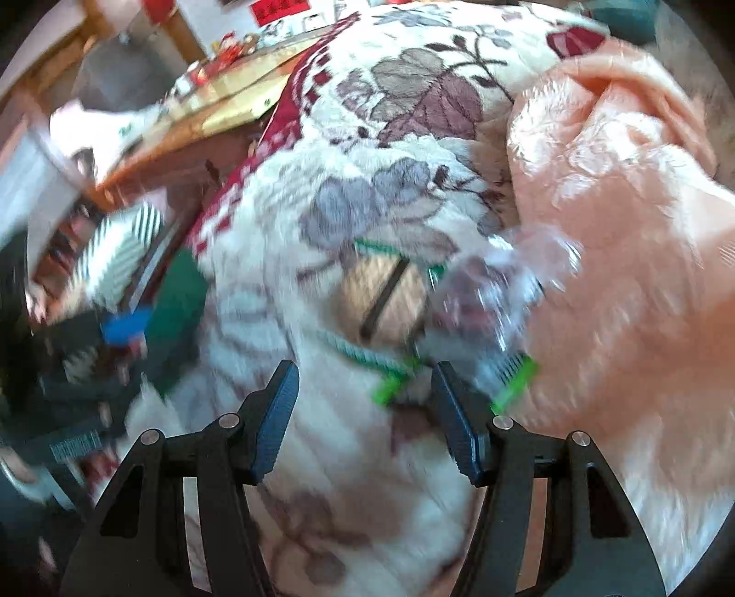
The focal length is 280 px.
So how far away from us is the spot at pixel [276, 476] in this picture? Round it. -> roughly 13 centimeters
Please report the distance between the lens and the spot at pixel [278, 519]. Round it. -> roughly 12 centimeters
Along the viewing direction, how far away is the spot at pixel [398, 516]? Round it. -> roughly 12 centimeters
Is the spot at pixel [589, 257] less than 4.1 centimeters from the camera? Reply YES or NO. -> NO
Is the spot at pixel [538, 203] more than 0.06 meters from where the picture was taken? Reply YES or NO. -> YES
